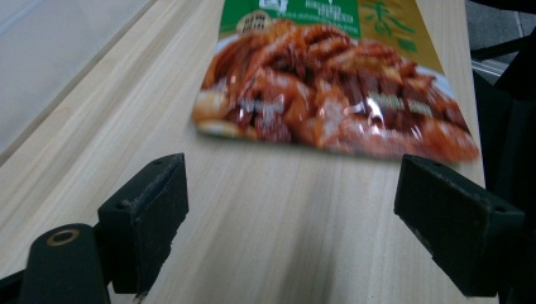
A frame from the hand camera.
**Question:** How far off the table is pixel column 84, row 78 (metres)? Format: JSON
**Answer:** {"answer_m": 0.000}

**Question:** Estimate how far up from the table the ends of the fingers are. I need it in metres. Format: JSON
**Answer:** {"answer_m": 0.032}

